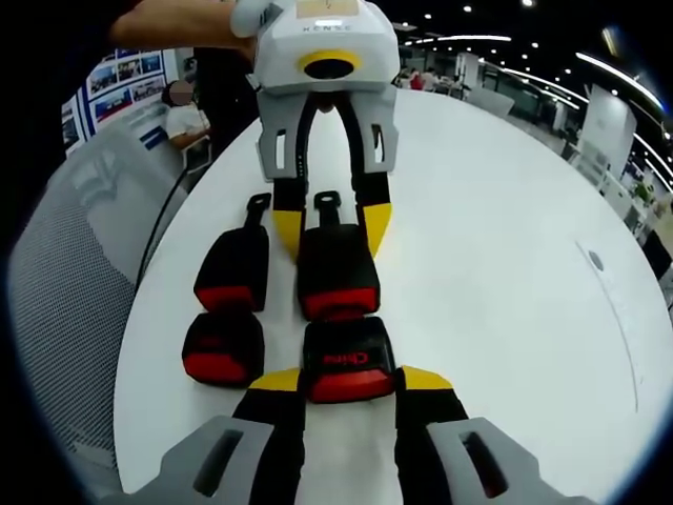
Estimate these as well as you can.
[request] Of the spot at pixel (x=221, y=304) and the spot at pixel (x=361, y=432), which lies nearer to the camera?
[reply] the spot at pixel (x=361, y=432)
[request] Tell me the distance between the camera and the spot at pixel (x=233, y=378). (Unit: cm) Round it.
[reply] 10cm
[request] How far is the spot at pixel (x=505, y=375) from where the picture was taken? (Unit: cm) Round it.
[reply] 11cm
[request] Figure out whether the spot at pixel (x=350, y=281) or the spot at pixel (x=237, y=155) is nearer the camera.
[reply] the spot at pixel (x=350, y=281)
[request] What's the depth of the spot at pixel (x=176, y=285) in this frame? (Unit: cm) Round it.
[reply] 17cm
